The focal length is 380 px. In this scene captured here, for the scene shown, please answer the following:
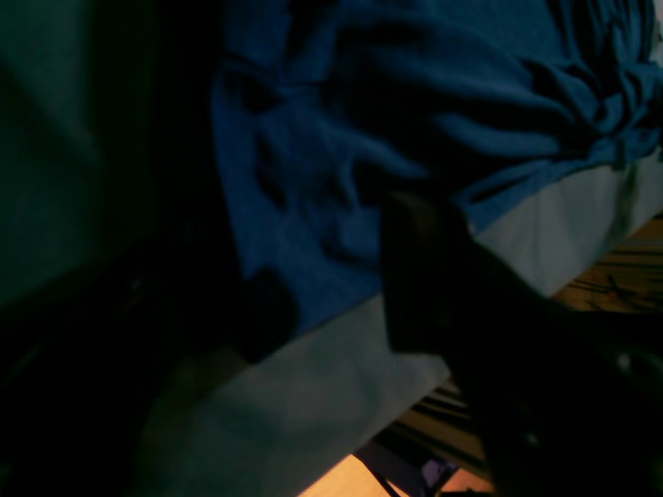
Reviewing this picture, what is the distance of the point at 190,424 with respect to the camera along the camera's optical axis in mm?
105

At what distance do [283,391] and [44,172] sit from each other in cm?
9.1

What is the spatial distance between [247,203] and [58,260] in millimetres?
50

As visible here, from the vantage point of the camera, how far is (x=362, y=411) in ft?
0.49

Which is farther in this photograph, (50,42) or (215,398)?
(215,398)

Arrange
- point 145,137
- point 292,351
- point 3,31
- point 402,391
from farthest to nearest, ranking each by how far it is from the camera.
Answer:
1. point 402,391
2. point 292,351
3. point 145,137
4. point 3,31

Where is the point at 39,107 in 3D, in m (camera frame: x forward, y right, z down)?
(0.076, -0.061, -0.030)

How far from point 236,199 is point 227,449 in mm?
76

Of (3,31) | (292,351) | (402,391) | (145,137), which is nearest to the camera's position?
(3,31)

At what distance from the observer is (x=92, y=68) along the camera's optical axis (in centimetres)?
8.1

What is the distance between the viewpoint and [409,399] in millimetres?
169

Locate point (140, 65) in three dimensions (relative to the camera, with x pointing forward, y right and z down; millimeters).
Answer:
(88, -46, -44)

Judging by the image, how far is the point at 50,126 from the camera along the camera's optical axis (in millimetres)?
77

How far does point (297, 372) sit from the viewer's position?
0.13 m

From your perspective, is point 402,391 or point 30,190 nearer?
point 30,190

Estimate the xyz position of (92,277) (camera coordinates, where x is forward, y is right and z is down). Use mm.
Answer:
(86, -56, 7)

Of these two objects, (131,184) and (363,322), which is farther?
(363,322)

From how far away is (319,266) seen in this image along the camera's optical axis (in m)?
0.13

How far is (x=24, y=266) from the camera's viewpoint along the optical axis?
7.7cm

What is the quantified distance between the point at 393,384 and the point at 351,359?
0.03 metres

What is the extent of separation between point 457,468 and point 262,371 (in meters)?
0.28

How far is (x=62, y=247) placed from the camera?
81 millimetres

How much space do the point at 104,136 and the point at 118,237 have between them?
2.4 centimetres
